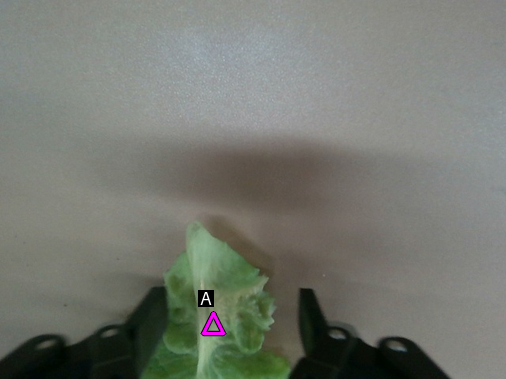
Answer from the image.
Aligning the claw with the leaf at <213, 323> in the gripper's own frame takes 1.0 cm to the left and 0.5 cm down.
